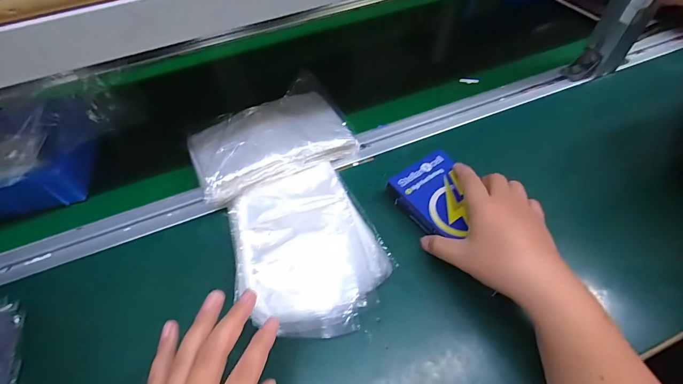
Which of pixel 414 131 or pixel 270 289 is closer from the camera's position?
pixel 270 289

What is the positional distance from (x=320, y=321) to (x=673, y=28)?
0.745 metres

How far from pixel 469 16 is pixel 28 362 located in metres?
0.877

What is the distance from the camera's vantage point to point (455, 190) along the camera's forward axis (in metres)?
0.369

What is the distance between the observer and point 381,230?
373 mm

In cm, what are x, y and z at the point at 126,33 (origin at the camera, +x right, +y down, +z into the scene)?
(-16.4, -12.1, 26.6)

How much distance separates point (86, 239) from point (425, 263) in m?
0.375

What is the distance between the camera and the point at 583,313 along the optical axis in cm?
25.0

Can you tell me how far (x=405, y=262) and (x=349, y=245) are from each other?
2.33 inches

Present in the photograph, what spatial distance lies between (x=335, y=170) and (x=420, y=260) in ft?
0.484

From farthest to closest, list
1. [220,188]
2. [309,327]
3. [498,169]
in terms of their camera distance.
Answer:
[498,169] → [220,188] → [309,327]

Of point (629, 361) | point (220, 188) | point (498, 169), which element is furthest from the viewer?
point (498, 169)

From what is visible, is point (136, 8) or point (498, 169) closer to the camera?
point (136, 8)

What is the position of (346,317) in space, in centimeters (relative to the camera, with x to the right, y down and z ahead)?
(0.5, 11.3, 31.4)

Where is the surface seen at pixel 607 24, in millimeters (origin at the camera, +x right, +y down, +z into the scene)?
(352, -221, 460)

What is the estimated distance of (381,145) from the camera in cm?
45.3

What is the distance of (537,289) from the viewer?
271 millimetres

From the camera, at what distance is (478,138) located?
1.470 feet

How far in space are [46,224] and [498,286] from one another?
49.6 cm

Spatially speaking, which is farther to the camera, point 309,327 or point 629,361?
point 309,327

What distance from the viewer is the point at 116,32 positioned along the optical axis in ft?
0.860

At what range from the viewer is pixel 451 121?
0.465m

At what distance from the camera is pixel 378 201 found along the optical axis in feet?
1.323
